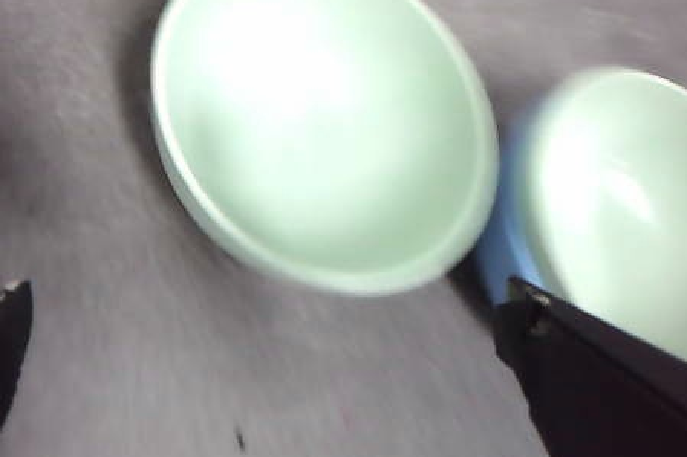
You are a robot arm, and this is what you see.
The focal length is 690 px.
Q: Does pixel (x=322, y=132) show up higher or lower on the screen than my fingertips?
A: Higher.
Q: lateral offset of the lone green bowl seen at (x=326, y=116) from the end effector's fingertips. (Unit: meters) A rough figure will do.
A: Right by 0.03 m.
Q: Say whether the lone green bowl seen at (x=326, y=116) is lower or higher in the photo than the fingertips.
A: Higher.
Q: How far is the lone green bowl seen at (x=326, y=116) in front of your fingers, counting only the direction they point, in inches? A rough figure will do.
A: 7 in.
